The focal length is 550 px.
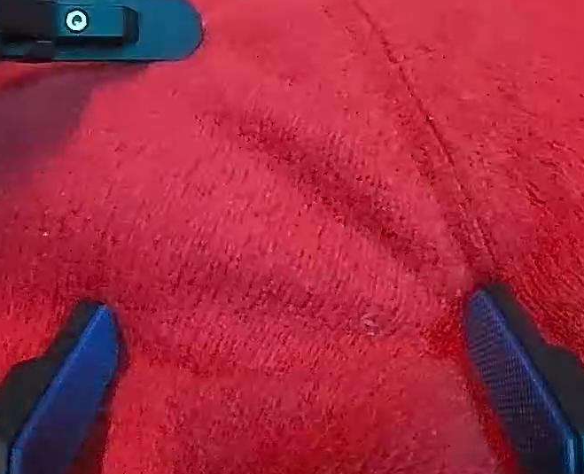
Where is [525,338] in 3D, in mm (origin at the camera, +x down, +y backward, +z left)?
(20, -93, -43)

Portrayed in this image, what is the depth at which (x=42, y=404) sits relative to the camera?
0.079 m

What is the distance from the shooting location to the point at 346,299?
4.49 inches

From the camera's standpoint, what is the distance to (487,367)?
101 mm

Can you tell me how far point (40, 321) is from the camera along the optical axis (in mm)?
114

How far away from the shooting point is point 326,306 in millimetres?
114

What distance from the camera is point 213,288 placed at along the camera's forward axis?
11.6 cm

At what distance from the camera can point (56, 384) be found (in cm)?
8.4

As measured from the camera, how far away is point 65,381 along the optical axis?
8.7 cm

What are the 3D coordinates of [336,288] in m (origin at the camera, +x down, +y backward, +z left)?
(0.011, -0.115, -0.009)

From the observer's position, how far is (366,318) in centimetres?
11.3
